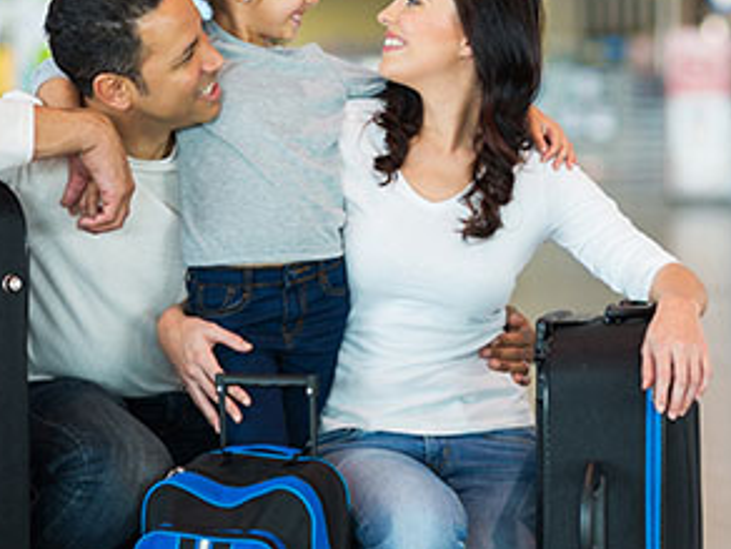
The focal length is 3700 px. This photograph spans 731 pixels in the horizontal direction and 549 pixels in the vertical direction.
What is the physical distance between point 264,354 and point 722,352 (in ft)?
28.9

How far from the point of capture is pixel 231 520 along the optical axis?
4.94 metres

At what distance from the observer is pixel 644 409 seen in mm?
5083

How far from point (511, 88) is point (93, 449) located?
31.9 inches

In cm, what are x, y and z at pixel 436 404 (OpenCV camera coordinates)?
(11, 19, 547)

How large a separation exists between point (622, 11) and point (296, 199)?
3608cm

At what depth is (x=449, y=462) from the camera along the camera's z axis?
5452 mm

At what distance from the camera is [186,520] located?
196 inches

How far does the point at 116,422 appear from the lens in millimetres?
5276

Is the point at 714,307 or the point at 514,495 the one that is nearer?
the point at 514,495

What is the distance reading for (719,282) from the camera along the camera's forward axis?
63.7 ft

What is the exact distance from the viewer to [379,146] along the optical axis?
5479 mm

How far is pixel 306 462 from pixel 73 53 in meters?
0.72

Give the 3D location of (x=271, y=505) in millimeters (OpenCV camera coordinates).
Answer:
(-125, 306, 4916)

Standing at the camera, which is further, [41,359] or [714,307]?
[714,307]

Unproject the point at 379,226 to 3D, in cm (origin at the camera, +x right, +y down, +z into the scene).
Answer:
(2, -7, 540)

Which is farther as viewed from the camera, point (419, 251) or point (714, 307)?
point (714, 307)

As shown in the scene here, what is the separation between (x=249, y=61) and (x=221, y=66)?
0.47 feet

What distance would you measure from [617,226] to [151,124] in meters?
0.71

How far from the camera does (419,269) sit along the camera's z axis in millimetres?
5395

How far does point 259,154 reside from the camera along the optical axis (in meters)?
5.30
